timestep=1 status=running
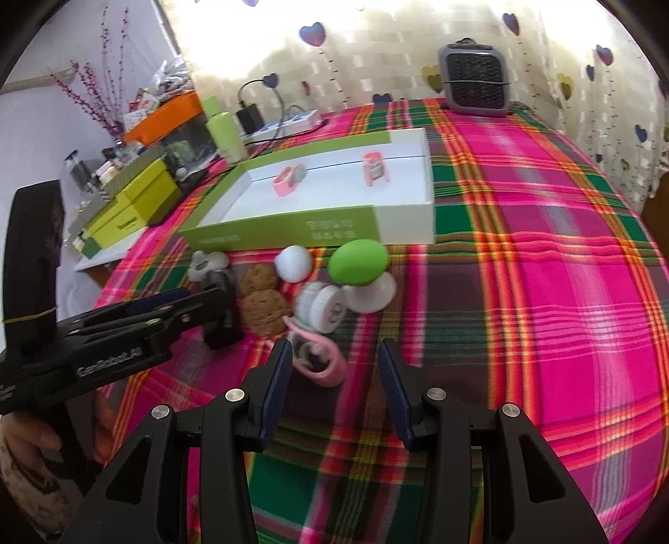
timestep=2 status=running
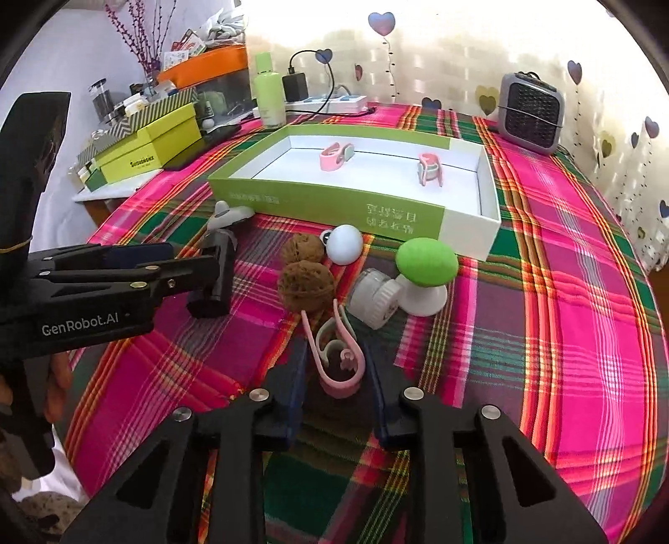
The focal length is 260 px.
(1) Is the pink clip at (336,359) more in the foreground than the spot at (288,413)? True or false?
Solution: False.
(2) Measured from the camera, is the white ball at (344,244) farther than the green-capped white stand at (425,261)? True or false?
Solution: True.
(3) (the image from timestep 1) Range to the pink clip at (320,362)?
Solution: 0.128 meters.
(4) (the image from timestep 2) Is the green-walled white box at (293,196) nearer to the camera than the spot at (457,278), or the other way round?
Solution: The spot at (457,278).
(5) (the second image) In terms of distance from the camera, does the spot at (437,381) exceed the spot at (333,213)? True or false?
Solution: False.
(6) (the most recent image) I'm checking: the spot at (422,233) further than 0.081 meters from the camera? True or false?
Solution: True.
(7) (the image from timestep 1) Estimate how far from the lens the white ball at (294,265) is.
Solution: 0.171 meters.
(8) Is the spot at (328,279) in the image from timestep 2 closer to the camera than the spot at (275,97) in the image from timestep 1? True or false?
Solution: True.
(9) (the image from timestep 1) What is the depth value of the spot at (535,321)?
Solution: 0.110 meters.
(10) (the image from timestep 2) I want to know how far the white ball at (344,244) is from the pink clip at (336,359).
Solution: 0.068 meters.
